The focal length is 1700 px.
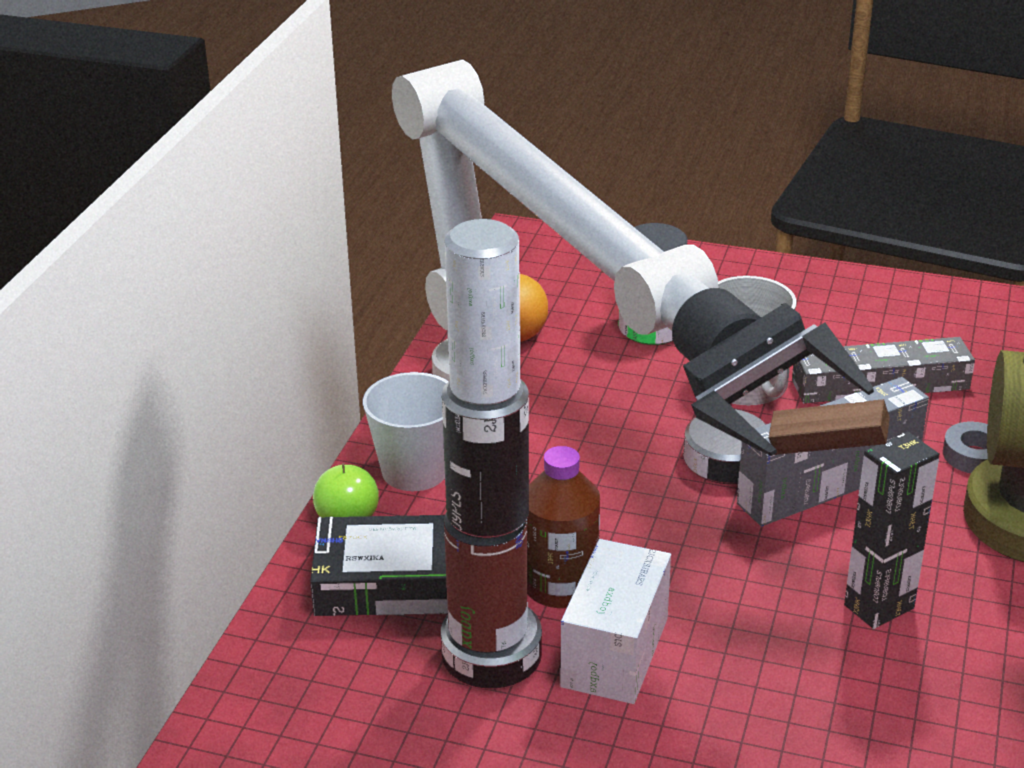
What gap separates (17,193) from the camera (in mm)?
2787

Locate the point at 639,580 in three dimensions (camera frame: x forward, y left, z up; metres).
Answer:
(1.417, -0.106, -0.163)

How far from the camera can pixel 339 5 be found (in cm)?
468.5

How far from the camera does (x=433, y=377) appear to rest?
165.0 cm

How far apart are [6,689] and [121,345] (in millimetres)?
342

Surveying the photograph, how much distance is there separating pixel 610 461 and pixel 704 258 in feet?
0.92

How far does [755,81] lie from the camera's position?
167.15 inches

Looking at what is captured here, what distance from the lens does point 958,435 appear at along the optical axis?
1675 millimetres

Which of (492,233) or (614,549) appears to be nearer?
(492,233)

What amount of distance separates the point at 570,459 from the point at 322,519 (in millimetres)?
248

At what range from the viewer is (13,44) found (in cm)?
264.6

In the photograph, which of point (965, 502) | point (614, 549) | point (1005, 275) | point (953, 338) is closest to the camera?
point (614, 549)

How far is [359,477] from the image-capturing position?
61.91 inches

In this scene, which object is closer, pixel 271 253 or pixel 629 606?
pixel 629 606

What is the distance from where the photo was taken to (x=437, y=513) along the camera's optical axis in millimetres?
1613

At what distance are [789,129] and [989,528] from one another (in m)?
2.59

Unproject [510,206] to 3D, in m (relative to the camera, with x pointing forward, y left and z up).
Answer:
(3.722, 0.003, 0.388)
